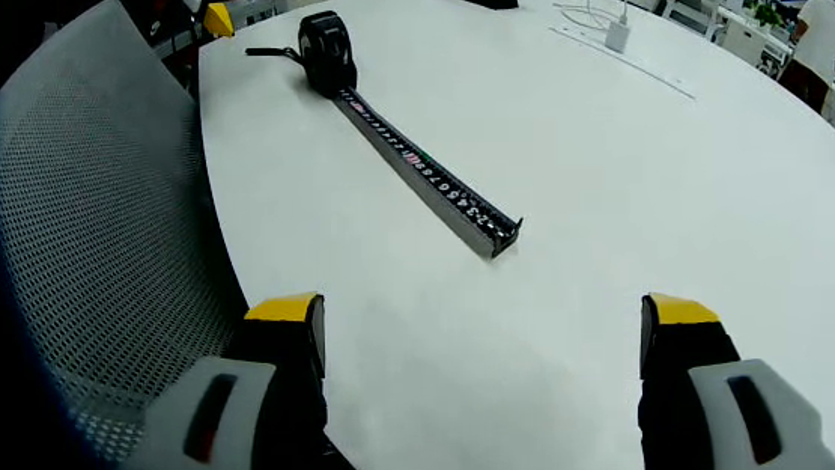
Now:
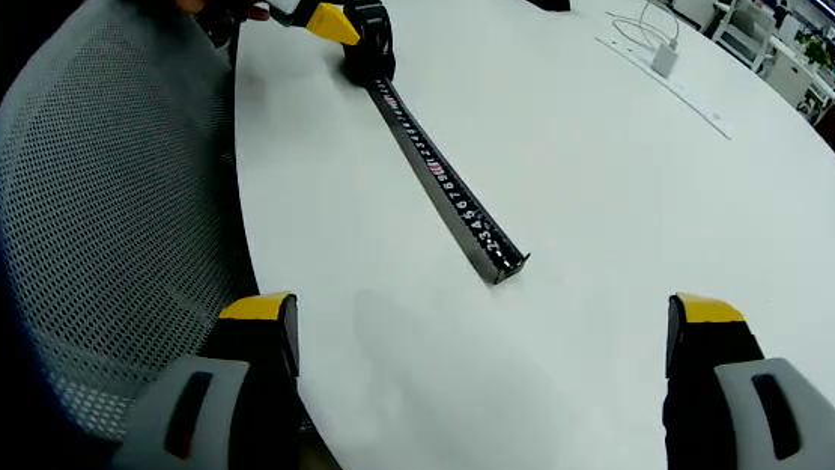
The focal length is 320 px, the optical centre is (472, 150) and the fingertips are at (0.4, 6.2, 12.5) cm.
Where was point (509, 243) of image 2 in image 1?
[499, 214]
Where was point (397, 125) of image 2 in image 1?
[367, 126]
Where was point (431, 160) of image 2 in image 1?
[405, 152]
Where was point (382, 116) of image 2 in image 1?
[351, 121]
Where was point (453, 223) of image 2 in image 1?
[438, 206]
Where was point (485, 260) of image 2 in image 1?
[477, 234]
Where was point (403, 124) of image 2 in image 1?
[373, 124]
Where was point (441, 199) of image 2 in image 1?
[422, 185]
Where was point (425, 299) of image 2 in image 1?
[422, 284]
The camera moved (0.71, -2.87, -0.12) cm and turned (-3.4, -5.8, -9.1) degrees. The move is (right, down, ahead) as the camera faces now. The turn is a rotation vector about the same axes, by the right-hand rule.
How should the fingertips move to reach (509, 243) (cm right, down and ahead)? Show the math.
In image 1: (499, 214)
Lens distortion: small
Corrected for the turn = (499, 214) rotated by (3.4, 5.8, 9.1) degrees = (522, 201)
Parallax in y = 201 - 243 = -42 px
Pixels from centre = 201 - 150 = 51 px
Depth = (focal length * move down - pixels from centre * move ahead) / parallax = (320 * (-2.87) - 51 * (-0.12)) / (-42) = (-918.4 - (-6.12)) / (-42) = -912.28 / (-42) = 21.7 cm
Right of the camera: about 2.6 cm
Down from the camera: about 6.5 cm
From the fingertips = (right, down, depth) - fingertips = (2.6, 6.5, 21.7) - (0.4, 6.2, 12.5) = (2.2, 0.3, 9.2) cm
Between the fingers? no
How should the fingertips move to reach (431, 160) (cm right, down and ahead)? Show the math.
In image 1: (405, 152)
Lens distortion: small
Corrected for the turn = (405, 152) rotated by (3.4, 5.8, 9.1) degrees = (440, 125)
Parallax in y = 125 - 160 = -35 px
Pixels from centre = 125 - 150 = -25 px
Depth = (focal length * move down - pixels from centre * move ahead) / parallax = (320 * (-2.87) - (-25) * (-0.12)) / (-35) = (-918.4 - 3) / (-35) = -921.4 / (-35) = 26.3 cm
Right of the camera = (x - centre x) * depth / focal length = (431 - 472) * 26.3 / 320 = -3.4 cm
Down from the camera = (y - centre y) * depth / focal length = (160 - 150) * 26.3 / 320 = 0.8 cm
From the fingertips = (right, down, depth) - fingertips = (-3.4, 0.8, 26.3) - (0.4, 6.2, 12.5) = (-3.8, -5.4, 13.8) cm
Between the fingers? no
